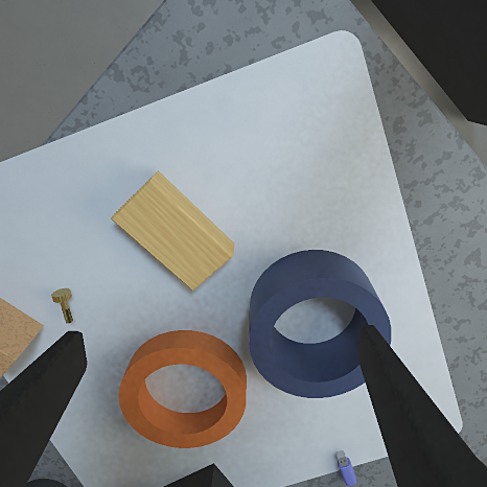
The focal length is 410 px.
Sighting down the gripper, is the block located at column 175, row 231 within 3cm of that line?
Nope.

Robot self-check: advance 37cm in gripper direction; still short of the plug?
Nope.

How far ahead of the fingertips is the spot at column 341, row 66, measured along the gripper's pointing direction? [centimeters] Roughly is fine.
Approximately 22cm.

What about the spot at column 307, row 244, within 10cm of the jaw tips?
Nope.

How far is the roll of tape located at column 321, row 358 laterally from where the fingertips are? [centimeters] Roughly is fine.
Right 6cm.

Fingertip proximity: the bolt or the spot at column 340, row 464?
The bolt.

